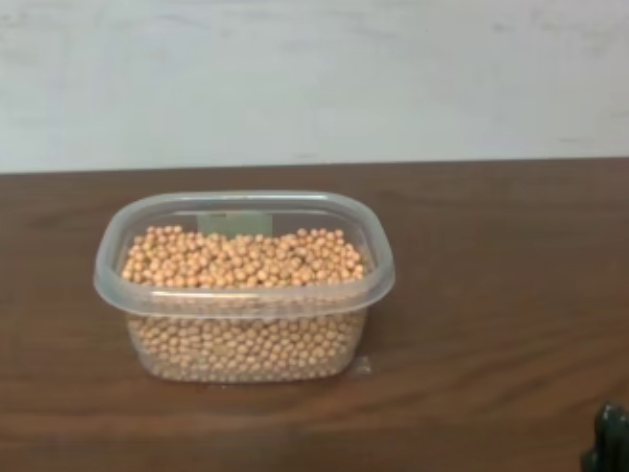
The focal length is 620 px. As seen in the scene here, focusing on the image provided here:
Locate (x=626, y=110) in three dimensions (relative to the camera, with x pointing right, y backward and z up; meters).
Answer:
(0.312, -0.654, 0.126)

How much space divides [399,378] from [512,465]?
3.01 inches

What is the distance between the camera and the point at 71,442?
304 millimetres

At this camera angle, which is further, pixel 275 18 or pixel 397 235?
pixel 275 18

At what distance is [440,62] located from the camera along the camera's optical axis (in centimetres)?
60.0

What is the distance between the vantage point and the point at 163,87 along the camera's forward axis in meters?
0.57

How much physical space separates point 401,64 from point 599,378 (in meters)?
0.34

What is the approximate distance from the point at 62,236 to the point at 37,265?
0.04 m

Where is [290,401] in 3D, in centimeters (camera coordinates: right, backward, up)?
(-1.3, -33.5, -9.0)

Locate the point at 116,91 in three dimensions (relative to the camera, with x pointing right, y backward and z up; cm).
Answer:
(-18.2, -56.2, 13.2)

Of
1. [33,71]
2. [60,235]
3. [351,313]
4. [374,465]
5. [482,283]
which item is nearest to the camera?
[374,465]

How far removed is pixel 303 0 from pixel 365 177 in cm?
16.8

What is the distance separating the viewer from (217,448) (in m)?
0.31

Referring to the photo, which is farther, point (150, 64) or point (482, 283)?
point (150, 64)

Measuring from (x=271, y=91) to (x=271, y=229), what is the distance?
0.23m

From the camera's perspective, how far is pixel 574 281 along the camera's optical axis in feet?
1.48

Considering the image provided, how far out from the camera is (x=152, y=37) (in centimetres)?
54.6

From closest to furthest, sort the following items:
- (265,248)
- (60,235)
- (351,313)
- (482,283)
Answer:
(351,313), (265,248), (482,283), (60,235)

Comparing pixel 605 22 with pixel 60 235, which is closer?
pixel 60 235

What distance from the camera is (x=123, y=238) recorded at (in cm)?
35.3

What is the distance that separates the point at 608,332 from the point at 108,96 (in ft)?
1.47

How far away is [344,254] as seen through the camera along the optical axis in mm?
372

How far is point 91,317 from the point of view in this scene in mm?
396
